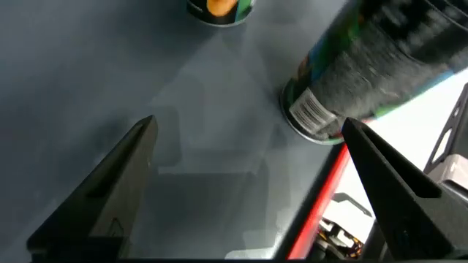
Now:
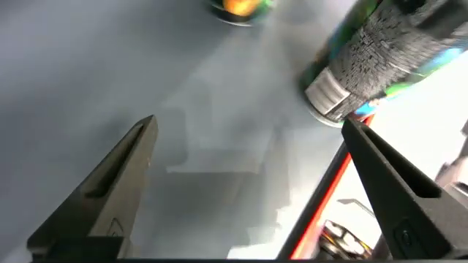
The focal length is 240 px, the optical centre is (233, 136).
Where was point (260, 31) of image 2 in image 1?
[243, 32]
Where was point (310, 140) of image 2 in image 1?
[296, 149]
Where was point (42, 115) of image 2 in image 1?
out of view
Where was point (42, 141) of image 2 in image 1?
out of view
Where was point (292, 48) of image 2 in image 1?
[276, 50]
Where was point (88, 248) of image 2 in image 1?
on the gripper
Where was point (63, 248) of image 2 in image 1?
on the gripper
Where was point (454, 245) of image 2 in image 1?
on the gripper
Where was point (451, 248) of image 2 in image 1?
on the gripper
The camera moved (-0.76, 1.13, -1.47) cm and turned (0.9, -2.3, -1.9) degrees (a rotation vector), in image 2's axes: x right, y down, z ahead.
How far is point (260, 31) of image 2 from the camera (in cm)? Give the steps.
In image 1: (243, 32)
Lens distortion: small
Without the rotation = (243, 32) rotated by (-0.9, 2.3, 1.9) degrees = (256, 37)
Shift in y = 37 − 31 = 6 px, too small to triangulate
Estimated depth ≈ 23.0 cm
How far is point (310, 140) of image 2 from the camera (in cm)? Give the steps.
In image 1: (296, 149)
Lens distortion: small
Without the rotation = (296, 149) rotated by (-0.9, 2.3, 1.9) degrees = (306, 155)
Shift in y = 155 − 140 = 15 px
Pixels from centre = 155 − 136 = 19 px
Depth = (focal length × move down − pixels from centre × move ahead) / shift = (240 × 1.13 − 19 × (-1.47)) / 15 = (271.2 − (-27.93)) / 15 = 299.13 / 15 = 19.9 cm
